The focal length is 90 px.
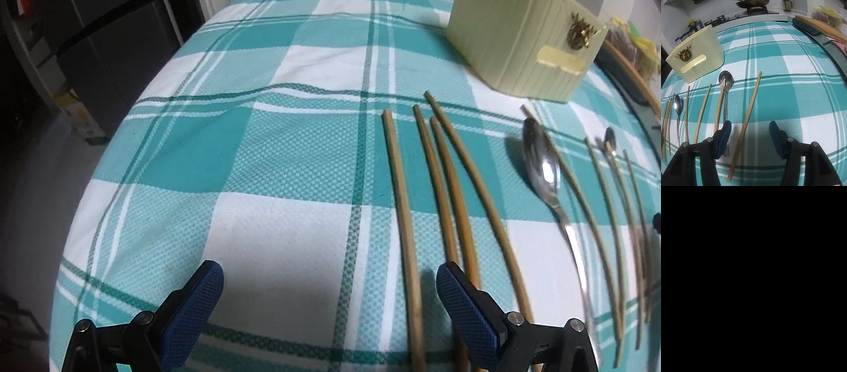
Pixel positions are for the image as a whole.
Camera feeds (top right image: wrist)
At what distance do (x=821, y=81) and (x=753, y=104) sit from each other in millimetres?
165

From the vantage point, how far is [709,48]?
7.31 inches

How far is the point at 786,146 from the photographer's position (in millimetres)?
65

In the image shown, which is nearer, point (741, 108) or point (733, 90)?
point (741, 108)

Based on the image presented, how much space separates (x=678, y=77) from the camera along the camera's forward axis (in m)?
0.295

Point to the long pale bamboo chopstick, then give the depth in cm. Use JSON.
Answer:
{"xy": [746, 122], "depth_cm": 14.3}

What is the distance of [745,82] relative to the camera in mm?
192

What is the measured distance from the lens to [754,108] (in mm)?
155

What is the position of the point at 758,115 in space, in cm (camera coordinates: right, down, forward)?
(0.8, 3.8, 14.7)

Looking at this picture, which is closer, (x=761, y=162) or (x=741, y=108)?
(x=761, y=162)

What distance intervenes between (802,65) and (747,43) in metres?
0.218

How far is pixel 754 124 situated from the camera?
0.139 metres

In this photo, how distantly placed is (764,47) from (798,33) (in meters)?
0.239

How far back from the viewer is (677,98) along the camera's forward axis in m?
0.185

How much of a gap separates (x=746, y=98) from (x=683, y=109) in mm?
190

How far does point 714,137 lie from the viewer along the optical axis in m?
0.072

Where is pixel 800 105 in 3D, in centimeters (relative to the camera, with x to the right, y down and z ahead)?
(8.4, 2.2, 14.0)
